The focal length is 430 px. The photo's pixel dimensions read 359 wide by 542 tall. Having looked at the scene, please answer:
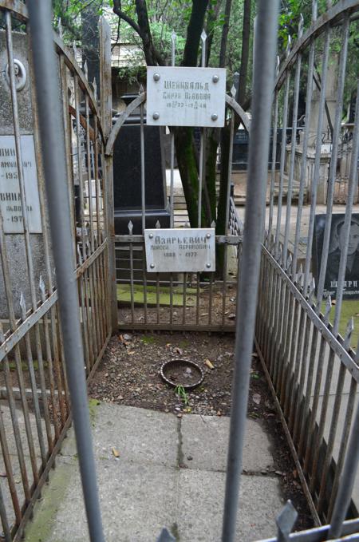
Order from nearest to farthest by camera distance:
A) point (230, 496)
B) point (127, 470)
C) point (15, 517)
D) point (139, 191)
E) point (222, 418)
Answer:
point (230, 496) < point (15, 517) < point (127, 470) < point (222, 418) < point (139, 191)

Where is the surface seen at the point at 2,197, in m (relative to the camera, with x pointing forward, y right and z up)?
(3.40, -1.41, 0.59)

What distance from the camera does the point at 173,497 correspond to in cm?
262

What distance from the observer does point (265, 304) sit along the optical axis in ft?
13.1

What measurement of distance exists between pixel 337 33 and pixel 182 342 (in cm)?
1234

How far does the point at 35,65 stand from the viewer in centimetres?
64

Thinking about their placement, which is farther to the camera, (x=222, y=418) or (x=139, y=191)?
(x=139, y=191)

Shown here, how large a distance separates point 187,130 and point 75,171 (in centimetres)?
475

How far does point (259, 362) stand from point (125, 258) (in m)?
2.45

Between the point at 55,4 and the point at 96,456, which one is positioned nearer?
the point at 96,456

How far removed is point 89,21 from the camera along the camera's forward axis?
595 inches

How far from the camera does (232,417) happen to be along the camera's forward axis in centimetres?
82

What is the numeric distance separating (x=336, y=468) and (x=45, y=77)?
7.23ft

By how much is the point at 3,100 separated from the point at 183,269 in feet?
7.12

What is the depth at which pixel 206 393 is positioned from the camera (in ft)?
12.3

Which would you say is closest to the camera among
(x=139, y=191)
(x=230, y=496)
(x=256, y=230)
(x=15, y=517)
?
(x=256, y=230)

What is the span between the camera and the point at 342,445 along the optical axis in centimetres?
203

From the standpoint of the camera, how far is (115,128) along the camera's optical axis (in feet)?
12.9

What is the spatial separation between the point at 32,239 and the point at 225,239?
1823 mm

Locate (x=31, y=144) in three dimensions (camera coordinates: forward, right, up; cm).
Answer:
(322, -112, 95)

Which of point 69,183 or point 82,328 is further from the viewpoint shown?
point 82,328

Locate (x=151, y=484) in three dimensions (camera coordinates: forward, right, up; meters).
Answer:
(2.71, -0.18, -1.36)

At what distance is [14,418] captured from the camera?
2.13 m
